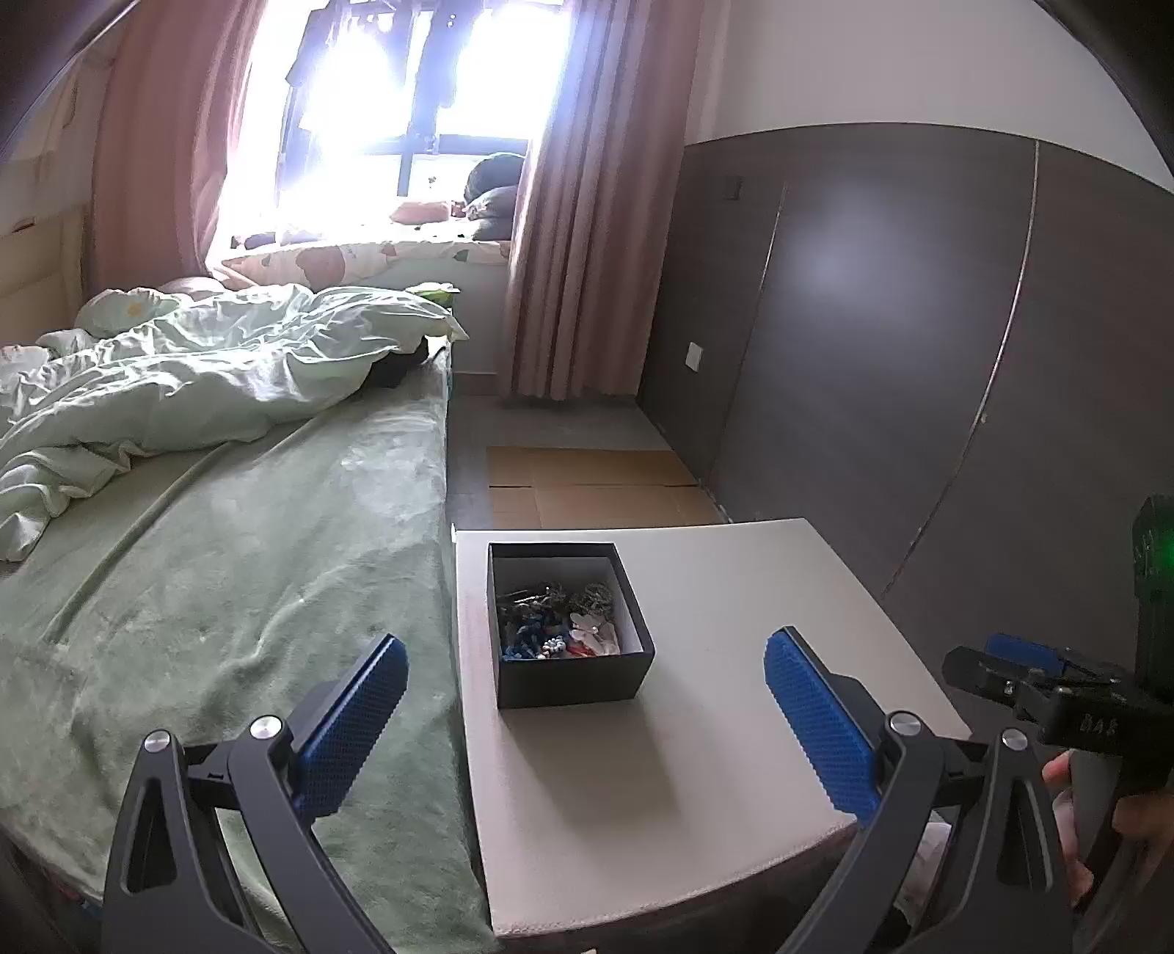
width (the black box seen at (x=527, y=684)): 11.1 centimeters
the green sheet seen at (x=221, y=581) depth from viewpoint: 31.6 centimeters
